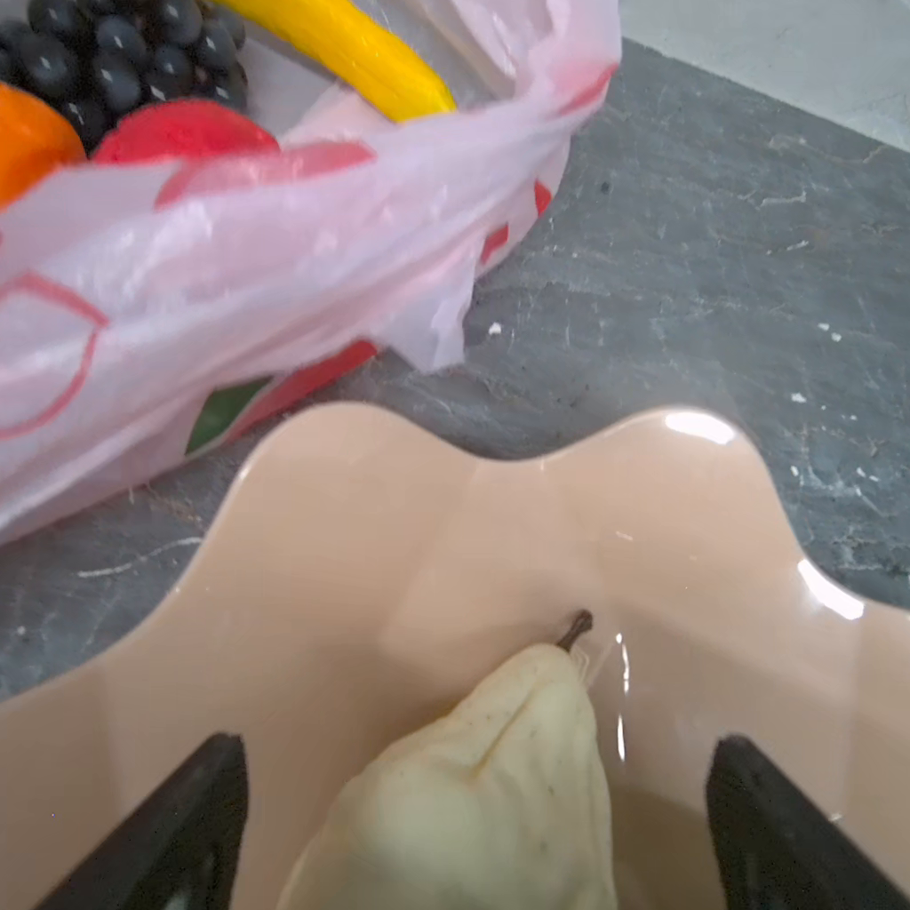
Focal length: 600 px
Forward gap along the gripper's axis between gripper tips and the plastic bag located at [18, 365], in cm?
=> Looks like 4.7 centimetres.
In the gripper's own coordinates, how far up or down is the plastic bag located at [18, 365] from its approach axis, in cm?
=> It's 4.4 centimetres up in the gripper's frame.
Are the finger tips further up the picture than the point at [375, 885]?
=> Yes.
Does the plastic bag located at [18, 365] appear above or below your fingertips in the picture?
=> The plastic bag located at [18, 365] appears above the fingertips in the picture.
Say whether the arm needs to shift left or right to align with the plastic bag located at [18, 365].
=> Going by the photo, left.
